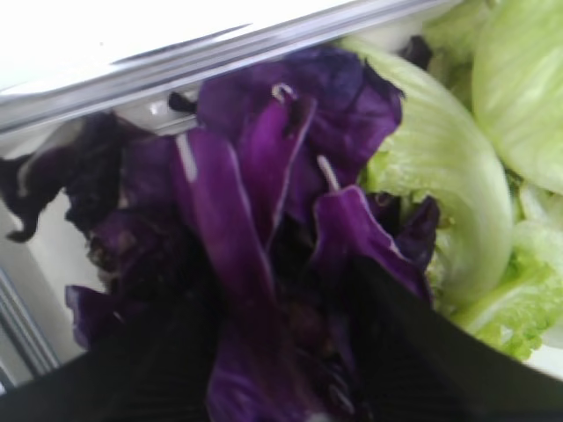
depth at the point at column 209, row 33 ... 4.8 inches
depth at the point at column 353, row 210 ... 4.5 inches
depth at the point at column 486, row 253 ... 4.7 inches
